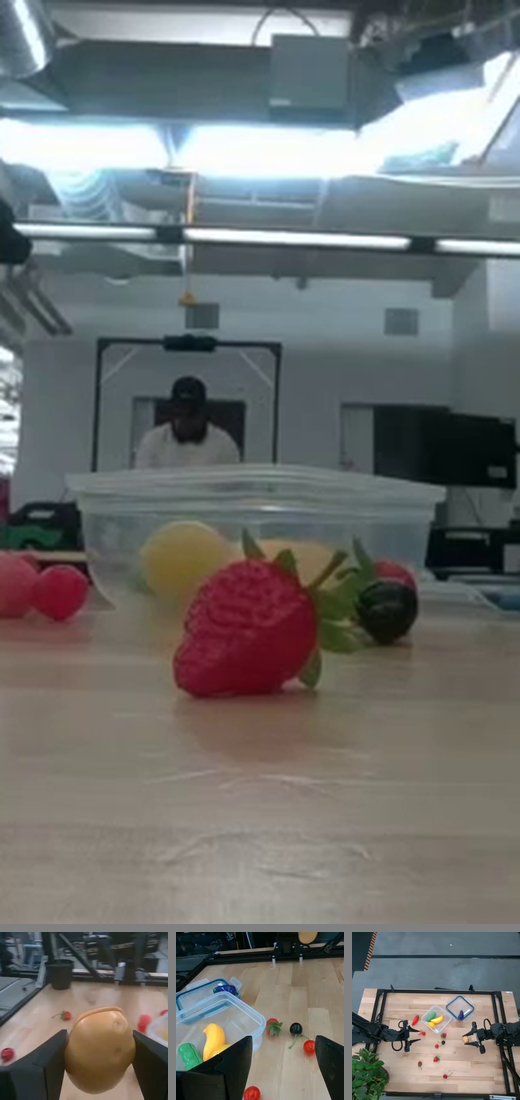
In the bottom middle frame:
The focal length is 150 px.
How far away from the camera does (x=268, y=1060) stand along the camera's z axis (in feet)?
0.896

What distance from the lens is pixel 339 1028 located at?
0.300 m

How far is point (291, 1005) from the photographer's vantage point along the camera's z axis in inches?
14.95

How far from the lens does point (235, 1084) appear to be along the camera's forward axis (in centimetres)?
7.3

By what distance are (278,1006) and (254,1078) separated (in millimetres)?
193

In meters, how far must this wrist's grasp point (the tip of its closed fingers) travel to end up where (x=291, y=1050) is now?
0.182

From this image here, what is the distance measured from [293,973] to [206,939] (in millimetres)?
2915

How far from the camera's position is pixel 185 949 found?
3.417 m

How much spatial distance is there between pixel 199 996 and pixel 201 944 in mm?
3051

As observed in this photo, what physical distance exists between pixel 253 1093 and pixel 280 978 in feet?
1.231

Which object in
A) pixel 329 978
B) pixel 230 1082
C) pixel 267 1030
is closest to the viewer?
pixel 230 1082

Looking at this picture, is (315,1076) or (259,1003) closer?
(315,1076)

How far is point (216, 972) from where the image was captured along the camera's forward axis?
0.612 m

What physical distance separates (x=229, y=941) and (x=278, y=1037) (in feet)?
7.762

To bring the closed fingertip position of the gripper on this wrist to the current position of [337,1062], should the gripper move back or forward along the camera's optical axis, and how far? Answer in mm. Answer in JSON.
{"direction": "back", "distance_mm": 35}

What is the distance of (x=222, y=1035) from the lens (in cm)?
30.3

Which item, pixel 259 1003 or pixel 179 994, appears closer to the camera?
pixel 259 1003

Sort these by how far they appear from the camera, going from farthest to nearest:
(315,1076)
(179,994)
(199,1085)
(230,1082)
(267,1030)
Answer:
(179,994) → (267,1030) → (315,1076) → (230,1082) → (199,1085)

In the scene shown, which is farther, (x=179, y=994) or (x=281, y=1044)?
(x=179, y=994)

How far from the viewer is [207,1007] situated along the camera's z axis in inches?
14.82

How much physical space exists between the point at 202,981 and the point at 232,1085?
0.539 metres

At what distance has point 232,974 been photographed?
22.64 inches

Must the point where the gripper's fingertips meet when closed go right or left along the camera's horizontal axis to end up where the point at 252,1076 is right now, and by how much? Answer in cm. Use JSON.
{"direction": "left", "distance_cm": 3.0}

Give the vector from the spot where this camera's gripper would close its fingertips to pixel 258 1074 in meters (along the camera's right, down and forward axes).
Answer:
(-0.020, 0.078, 0.148)

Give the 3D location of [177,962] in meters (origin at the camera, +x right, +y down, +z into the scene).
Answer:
(-1.765, -1.160, 3.375)

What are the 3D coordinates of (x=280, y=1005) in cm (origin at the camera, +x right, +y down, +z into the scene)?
(5.3, -2.7, 38.9)

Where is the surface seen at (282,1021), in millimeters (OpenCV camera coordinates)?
(52, 12, 343)
